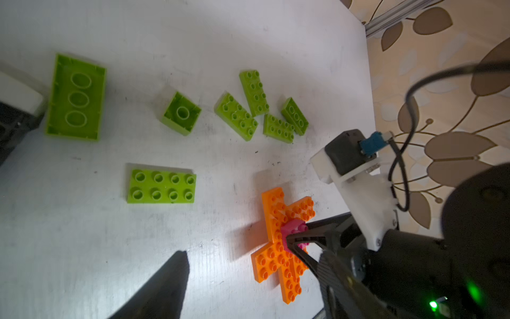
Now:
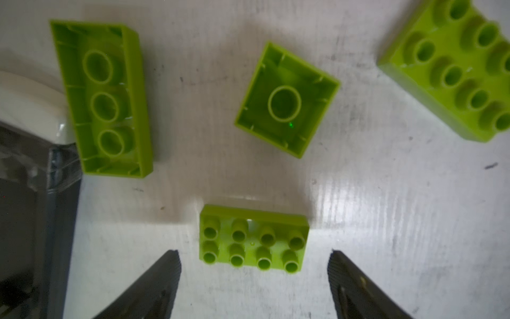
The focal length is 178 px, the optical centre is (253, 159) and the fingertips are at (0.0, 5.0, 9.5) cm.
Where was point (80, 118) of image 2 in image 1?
[56, 101]
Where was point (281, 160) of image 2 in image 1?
[180, 142]
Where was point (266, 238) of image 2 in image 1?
[175, 180]
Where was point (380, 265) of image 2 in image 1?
[231, 200]
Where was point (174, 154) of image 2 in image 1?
[112, 136]
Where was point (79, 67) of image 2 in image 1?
[64, 76]
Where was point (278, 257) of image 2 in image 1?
[181, 193]
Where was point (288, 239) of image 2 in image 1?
[187, 179]
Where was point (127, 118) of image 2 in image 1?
[94, 107]
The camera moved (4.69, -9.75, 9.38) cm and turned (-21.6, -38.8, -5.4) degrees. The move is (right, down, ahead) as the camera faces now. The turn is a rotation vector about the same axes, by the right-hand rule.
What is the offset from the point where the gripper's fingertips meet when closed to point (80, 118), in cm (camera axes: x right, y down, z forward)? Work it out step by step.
Same point in image 1: (56, 101)
Lens distortion: small
Without the rotation = (56, 101) rotated by (21.6, 38.8, 5.4) degrees = (218, 39)
Disparity in x = 218 - 80 = 138 px
Pixels from centre = 218 - 253 = -35 px
Depth = (focal length * move right - pixels from centre * move ahead) / disparity = (178 * 4.69 - (-35) * 9.38) / 138 = (834.82 - (-328.3)) / 138 = 1163.12 / 138 = 8.4 cm
Right of the camera = (x - centre x) * depth / focal length = (80 - 253) * 8.4 / 178 = -8.2 cm
Down from the camera = (y - centre y) * depth / focal length = (118 - 159) * 8.4 / 178 = -1.9 cm
Offset = (right, down, depth) - fingertips = (-8.2, -1.9, 8.4) - (0.0, 5.0, 9.5) = (-8.2, -6.9, -1.1) cm
Would the fingertips close on that exact spot? no
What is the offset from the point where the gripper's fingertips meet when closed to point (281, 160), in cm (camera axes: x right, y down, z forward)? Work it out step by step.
Same point in image 1: (180, 142)
Lens distortion: small
Without the rotation = (180, 142) rotated by (21.6, 38.8, 5.4) degrees = (312, 66)
Disparity in y = 66 - 160 = -94 px
Pixels from centre = 66 - 159 = -93 px
Depth = (focal length * move down - pixels from centre * move ahead) / disparity = (178 * (-9.75) - (-93) * 9.38) / (-94) = (-1735.5 - (-872.34)) / (-94) = -863.16 / (-94) = 9.2 cm
Right of the camera = (x - centre x) * depth / focal length = (281 - 253) * 9.2 / 178 = 1.4 cm
Down from the camera = (y - centre y) * depth / focal length = (160 - 159) * 9.2 / 178 = 0.1 cm
Offset = (right, down, depth) - fingertips = (1.4, 0.1, 9.2) - (0.0, 5.0, 9.5) = (1.4, -4.9, -0.3) cm
Would the fingertips close on that exact spot? no
